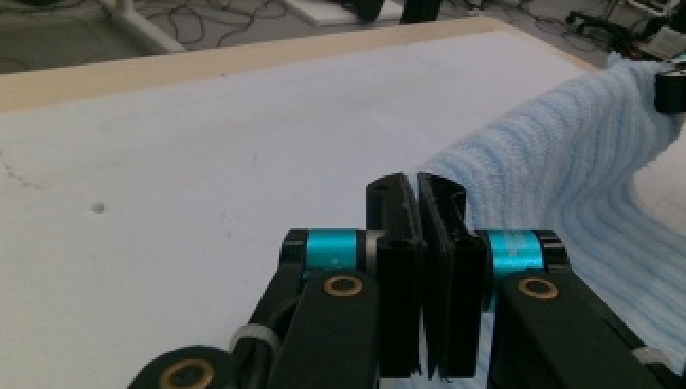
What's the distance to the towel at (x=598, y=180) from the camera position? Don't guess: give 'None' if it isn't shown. 9.4 inches.
